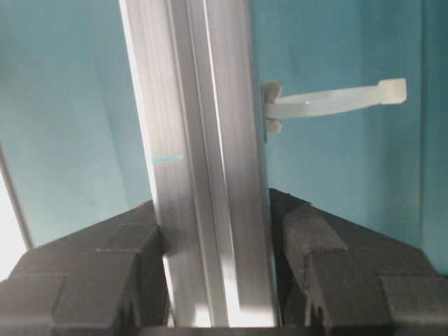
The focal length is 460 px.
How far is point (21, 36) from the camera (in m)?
0.478
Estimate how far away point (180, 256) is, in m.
0.128
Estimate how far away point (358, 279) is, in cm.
7.9
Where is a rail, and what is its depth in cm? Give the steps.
Pixel: (204, 140)
Opposite edges: (147, 171), (263, 153)
Span in pixels = √((263 − 147)² + (171 − 153)²) = 117 px
Actual span ≈ 3.1 cm
Depth = focal length × actual span / span in pixels = 460 × 3.1 / 117 = 12.2 cm
